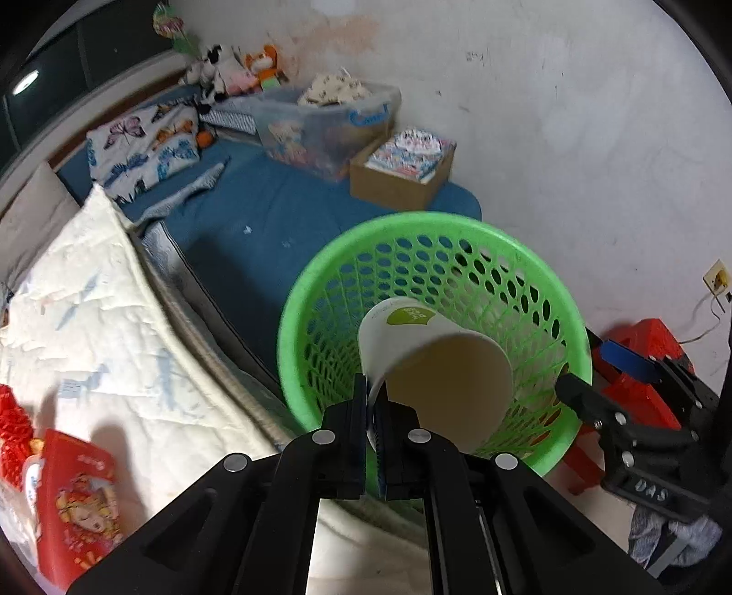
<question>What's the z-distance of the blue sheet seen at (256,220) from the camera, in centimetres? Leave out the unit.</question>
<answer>68.8</answer>
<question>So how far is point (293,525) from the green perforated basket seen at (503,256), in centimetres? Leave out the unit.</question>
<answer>30.2</answer>
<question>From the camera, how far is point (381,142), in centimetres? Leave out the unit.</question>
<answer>73.4</answer>
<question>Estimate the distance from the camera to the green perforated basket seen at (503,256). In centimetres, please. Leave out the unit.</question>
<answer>27.6</answer>
